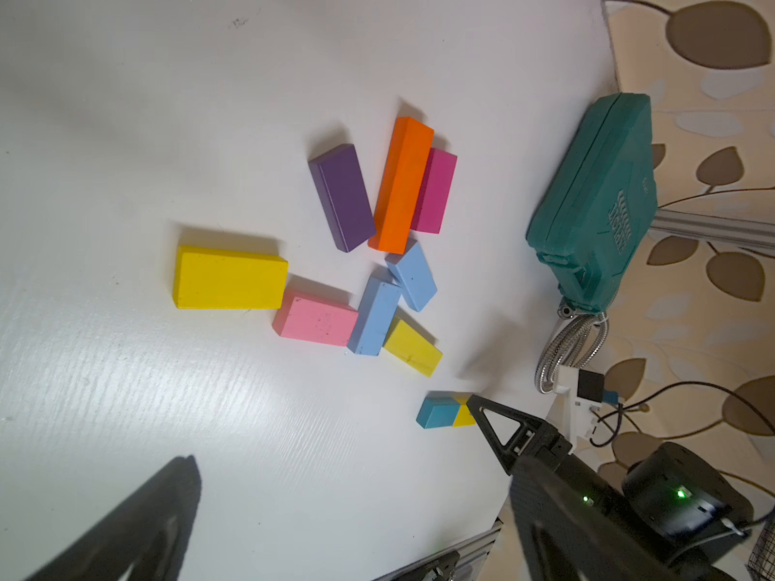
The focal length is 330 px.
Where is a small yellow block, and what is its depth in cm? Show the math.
Position in the image: (222, 280)
Endpoints: (175, 276), (283, 287)
Size in pixels = √((283 - 175)² + (287 - 276)²) = 109 px
Physical size ≈ 5.9 cm
Depth = focal length · physical size / size in pixels = 330 · 5.9 / 109 = 17.9 cm
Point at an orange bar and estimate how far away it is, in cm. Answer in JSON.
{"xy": [413, 136], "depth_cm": 22.9}
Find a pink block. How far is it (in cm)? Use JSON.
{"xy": [442, 162], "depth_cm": 25.3}
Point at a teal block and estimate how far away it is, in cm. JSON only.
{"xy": [439, 411], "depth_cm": 37.4}
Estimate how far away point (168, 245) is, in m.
0.172
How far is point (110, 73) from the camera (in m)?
0.139
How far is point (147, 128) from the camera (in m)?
0.152
